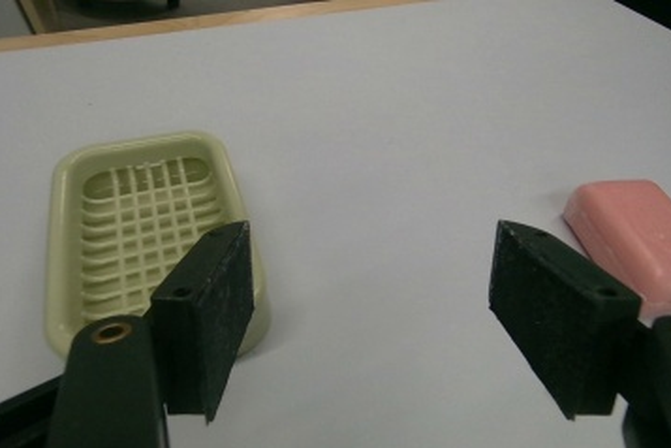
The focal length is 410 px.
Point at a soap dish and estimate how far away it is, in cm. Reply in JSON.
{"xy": [145, 192], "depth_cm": 21.7}
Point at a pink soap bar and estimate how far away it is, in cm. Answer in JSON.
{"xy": [639, 238], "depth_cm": 20.8}
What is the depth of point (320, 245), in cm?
22.4
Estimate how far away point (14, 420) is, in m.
0.058
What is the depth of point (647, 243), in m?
0.206
